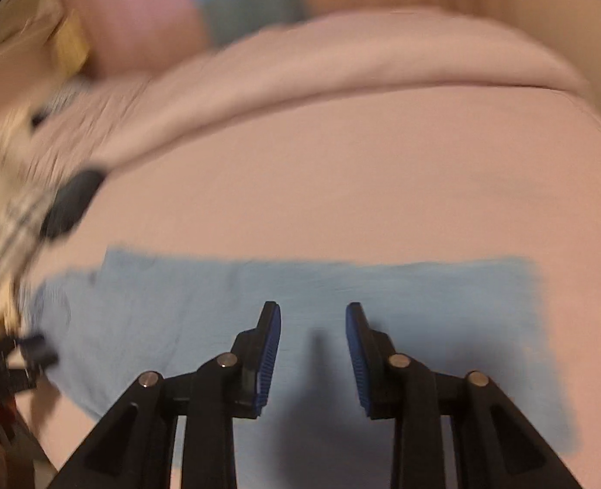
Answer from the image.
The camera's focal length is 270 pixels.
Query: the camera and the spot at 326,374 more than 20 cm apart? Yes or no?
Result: No.
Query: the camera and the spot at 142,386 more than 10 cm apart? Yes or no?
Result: No.
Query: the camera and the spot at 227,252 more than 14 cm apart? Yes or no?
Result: Yes.
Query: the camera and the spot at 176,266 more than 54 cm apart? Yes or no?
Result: No.
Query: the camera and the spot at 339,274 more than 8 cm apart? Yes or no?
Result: Yes.
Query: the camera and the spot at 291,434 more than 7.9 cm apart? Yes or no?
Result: Yes.
